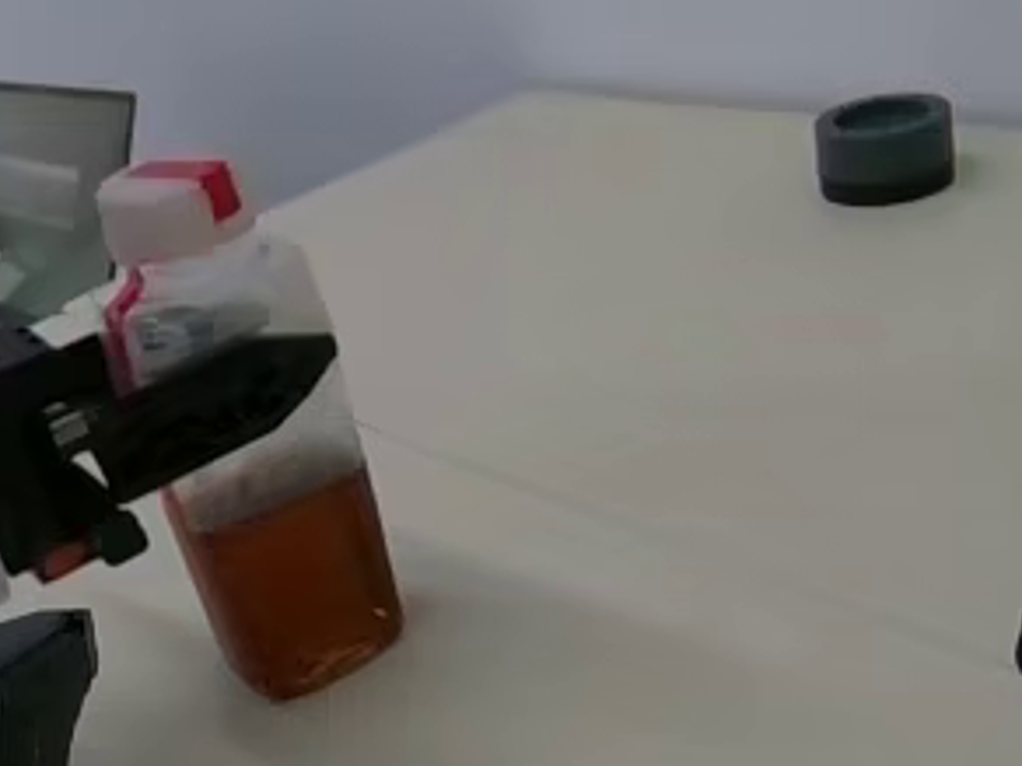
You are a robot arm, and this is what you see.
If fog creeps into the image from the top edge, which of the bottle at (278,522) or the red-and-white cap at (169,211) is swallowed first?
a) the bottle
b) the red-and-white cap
b
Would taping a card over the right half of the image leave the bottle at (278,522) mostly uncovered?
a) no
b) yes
b
